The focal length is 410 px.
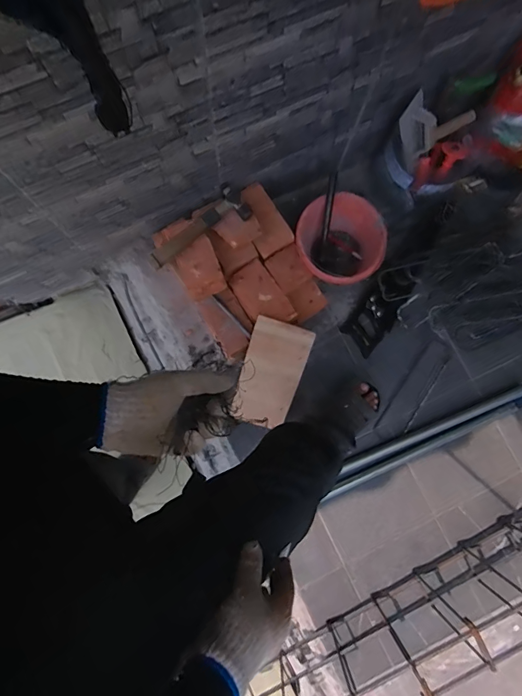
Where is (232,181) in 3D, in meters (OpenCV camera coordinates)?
(-0.079, -0.455, 1.130)

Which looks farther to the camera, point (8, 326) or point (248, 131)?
point (8, 326)

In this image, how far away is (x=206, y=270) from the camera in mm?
1105

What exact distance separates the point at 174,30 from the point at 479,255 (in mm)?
1045

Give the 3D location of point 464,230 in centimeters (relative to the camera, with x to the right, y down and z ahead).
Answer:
(65.6, -37.8, 133.3)

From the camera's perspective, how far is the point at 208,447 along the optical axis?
1.31m

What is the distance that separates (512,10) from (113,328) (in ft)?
4.57

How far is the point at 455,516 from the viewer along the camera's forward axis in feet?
4.00

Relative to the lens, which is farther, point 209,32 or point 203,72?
point 203,72

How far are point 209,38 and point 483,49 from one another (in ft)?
2.75

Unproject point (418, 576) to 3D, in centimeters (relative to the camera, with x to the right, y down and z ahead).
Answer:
(45.9, 66.5, 120.1)

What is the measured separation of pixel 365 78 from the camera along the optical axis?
981 mm

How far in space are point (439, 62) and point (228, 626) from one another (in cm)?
129.7

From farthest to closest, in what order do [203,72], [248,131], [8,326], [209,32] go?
[8,326]
[248,131]
[203,72]
[209,32]

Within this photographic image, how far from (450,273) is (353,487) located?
2.381 feet

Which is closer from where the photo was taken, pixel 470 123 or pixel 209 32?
pixel 209 32

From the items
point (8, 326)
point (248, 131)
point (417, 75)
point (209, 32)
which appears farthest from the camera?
point (8, 326)

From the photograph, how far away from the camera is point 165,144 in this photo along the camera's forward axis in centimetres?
87.4

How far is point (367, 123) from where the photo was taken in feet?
3.93

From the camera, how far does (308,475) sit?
2.321ft

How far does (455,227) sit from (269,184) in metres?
0.62

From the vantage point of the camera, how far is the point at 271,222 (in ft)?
3.85
